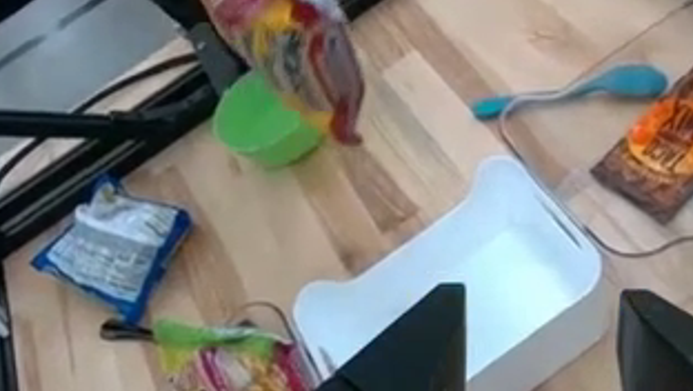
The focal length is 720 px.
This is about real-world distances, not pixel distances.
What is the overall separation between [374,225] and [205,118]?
0.954 feet

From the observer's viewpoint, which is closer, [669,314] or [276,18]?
[669,314]

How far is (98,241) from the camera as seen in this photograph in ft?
2.39

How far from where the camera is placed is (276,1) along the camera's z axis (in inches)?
15.04

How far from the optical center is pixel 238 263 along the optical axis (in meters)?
0.70

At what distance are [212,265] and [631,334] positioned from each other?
0.65 meters

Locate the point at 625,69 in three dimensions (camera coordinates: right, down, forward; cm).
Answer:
(24.4, -11.1, 60.4)

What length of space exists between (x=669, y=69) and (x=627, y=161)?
10.6 centimetres

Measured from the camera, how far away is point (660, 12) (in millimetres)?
633

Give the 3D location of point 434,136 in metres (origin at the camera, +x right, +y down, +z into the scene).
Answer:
(0.084, -0.055, 0.676)

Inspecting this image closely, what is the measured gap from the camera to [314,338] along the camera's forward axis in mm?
523

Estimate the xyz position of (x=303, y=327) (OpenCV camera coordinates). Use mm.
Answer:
(-28, 93, 523)

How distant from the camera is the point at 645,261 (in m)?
0.51

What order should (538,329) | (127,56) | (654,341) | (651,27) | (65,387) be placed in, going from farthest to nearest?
1. (127,56)
2. (65,387)
3. (651,27)
4. (538,329)
5. (654,341)

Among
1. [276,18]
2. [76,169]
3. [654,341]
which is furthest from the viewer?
[76,169]

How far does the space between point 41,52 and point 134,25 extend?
45.2 centimetres

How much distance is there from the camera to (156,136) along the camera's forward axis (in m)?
0.84

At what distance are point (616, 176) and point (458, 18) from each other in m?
0.28

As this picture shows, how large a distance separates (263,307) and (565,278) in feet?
0.89

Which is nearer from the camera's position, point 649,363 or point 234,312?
point 649,363

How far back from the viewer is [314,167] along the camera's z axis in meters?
0.73

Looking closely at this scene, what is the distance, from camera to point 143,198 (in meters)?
0.82
